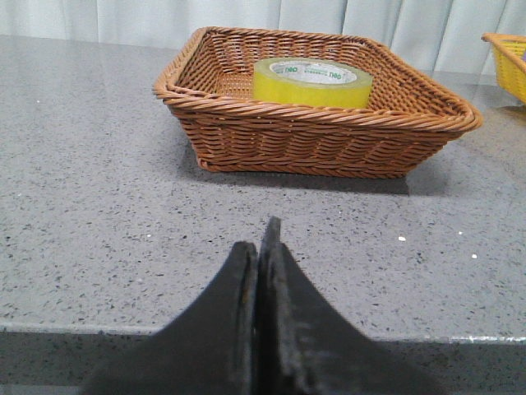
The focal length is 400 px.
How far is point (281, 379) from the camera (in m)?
0.062
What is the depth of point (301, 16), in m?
0.720
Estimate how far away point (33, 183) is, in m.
0.282
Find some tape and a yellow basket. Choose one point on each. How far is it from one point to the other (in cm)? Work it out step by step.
Tape: pixel (322, 90), depth ~ 32.7 cm
Yellow basket: pixel (514, 70), depth ~ 53.7 cm
Offset across the image ~ 29.3 cm
Depth offset = 53.7 - 32.7 = 21.0 cm
Straight-line distance = sqrt(offset across the image**2 + depth offset**2) = sqrt(29.3**2 + 21.0**2) = 36.0 cm
